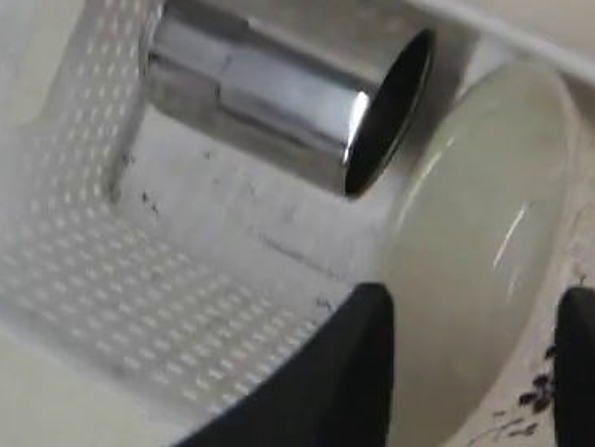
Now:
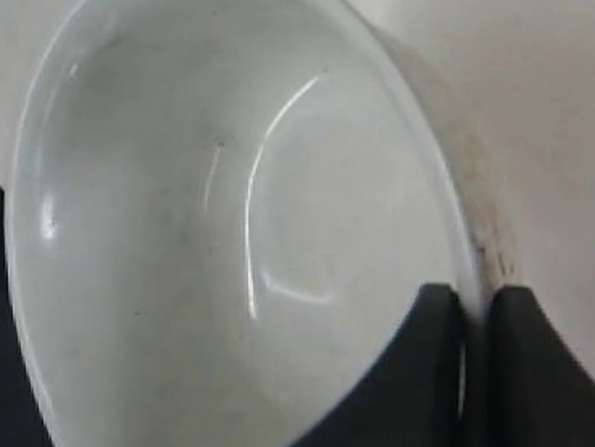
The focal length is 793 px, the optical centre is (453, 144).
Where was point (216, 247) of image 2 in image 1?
out of view
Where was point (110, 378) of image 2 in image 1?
out of view
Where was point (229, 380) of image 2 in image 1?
out of view
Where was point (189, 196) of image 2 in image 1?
out of view
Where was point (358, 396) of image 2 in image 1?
on the gripper
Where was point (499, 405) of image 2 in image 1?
on the gripper
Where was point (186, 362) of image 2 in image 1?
out of view
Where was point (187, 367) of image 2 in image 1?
out of view
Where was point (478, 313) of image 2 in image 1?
on the gripper
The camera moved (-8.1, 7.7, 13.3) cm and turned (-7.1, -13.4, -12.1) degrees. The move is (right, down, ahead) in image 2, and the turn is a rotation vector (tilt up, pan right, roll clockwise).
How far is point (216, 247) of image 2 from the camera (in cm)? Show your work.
In image 1: out of view, so can't triangulate
Estimated depth ≈ 19.7 cm
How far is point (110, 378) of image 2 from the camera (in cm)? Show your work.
In image 1: out of view, so can't triangulate
Estimated depth ≈ 17.9 cm
